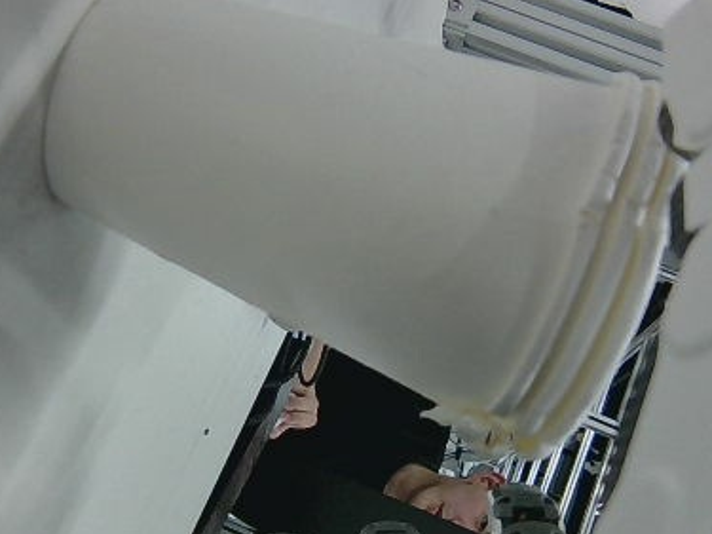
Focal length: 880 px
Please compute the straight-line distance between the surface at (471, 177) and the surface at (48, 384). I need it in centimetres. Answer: About 14 cm apart.
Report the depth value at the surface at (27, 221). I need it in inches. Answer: The camera is 7 in from the surface at (27, 221).
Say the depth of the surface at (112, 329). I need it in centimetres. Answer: Maybe 26 cm.
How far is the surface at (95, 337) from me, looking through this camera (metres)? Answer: 0.25 m from the camera.
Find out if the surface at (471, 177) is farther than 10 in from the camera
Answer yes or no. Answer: No.
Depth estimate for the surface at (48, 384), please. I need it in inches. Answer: The surface at (48, 384) sits about 9 in away.
